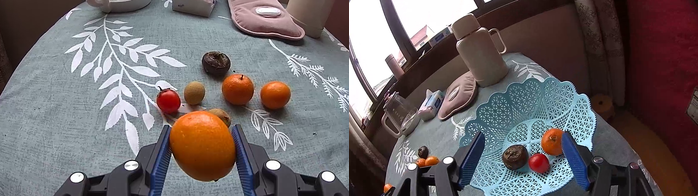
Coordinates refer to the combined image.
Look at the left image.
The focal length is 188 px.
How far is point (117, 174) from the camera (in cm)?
6.7
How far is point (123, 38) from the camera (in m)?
0.31
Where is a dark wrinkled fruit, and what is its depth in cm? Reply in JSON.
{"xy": [216, 62], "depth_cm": 26.1}
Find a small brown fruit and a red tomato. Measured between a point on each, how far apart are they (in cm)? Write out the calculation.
Small brown fruit: pixel (194, 92), depth ≈ 21.8 cm
Red tomato: pixel (168, 100), depth ≈ 20.4 cm
Difference in the image plane ≈ 2.9 cm
Depth difference = 21.8 − 20.4 = 1.4 cm
Total distance = √(difference in the image plane² + depth difference²) = √(2.9² + 1.4²) = 3.2 cm
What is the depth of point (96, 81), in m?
0.23
